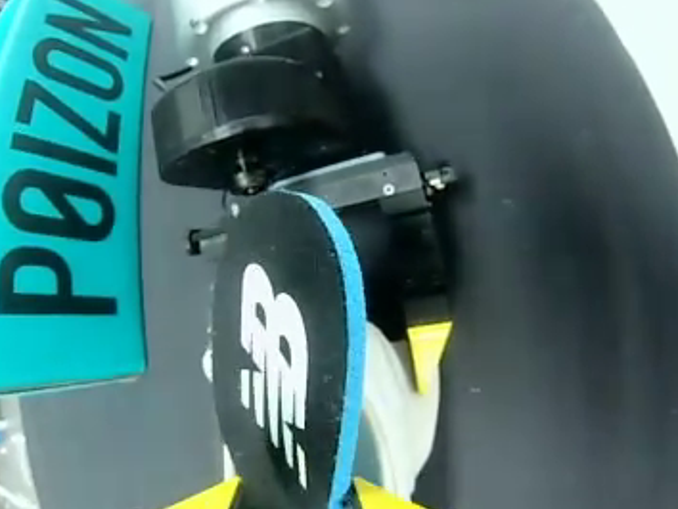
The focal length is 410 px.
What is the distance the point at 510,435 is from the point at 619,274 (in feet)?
0.348

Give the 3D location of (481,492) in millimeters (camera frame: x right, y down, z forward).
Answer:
(84, 128, 187)

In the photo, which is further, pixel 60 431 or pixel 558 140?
pixel 60 431

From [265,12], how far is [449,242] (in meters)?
0.152

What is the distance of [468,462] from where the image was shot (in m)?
0.194

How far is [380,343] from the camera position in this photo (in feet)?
0.551

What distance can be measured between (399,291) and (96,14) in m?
0.385

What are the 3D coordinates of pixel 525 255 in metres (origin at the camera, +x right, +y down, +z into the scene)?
(0.101, -0.003, 0.203)

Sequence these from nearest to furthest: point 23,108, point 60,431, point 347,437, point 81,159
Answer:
1. point 347,437
2. point 23,108
3. point 81,159
4. point 60,431

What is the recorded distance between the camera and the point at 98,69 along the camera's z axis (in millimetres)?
296

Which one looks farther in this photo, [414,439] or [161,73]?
[161,73]

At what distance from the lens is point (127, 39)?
0.333 metres

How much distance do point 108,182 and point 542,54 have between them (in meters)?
0.335

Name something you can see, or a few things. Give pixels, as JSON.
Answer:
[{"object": "insole", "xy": [272, 364]}]

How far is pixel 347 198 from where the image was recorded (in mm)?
176

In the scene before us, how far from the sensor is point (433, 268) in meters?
0.176

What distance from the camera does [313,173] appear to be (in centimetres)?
18.3

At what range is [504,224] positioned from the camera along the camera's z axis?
0.688 ft
